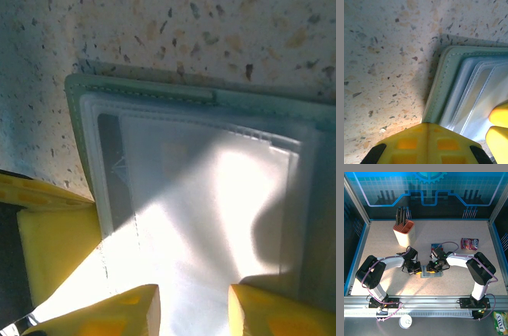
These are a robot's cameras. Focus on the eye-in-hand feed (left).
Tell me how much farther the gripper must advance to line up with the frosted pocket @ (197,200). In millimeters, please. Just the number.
7
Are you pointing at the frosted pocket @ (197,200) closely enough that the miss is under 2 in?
Yes
